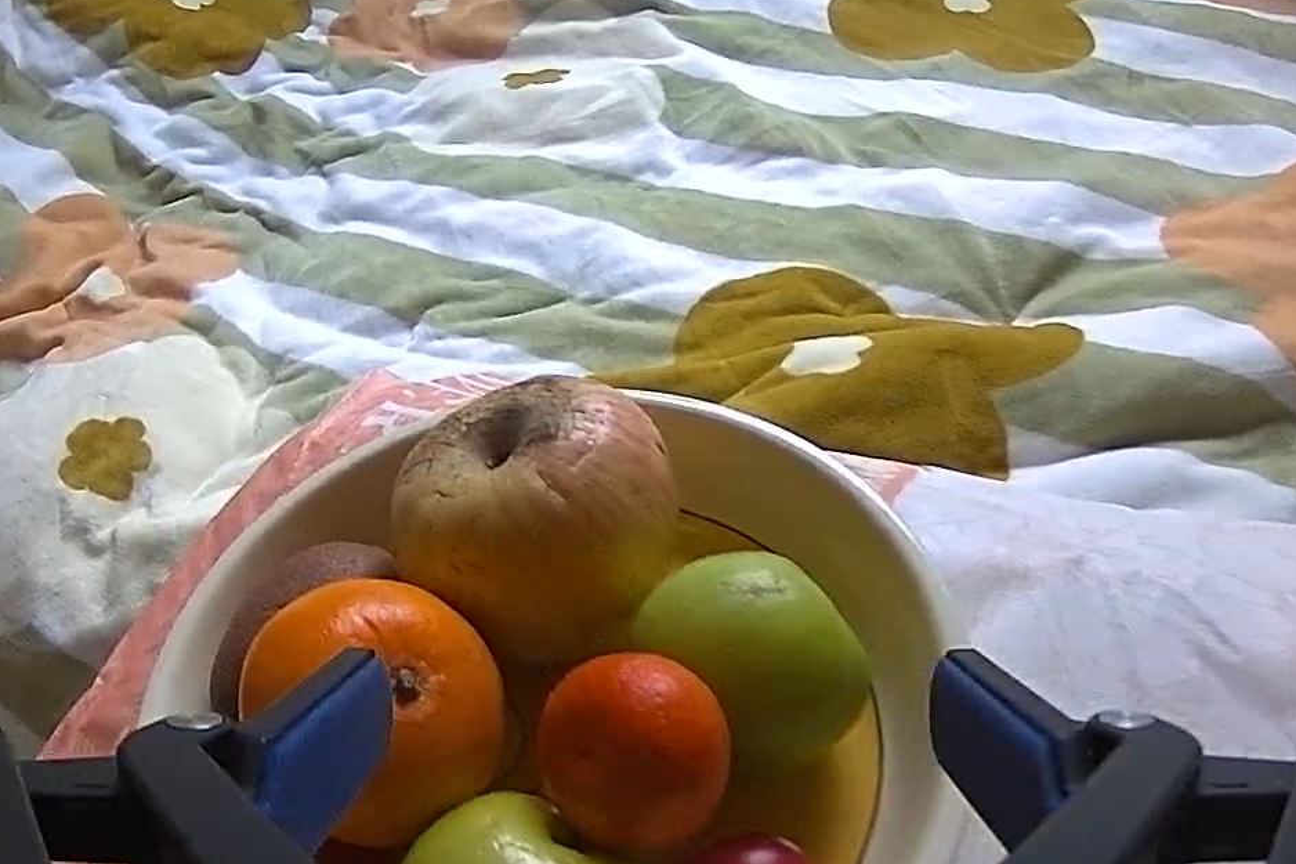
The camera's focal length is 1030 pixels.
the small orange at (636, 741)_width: 37 millimetres
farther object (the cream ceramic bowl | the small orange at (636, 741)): The cream ceramic bowl
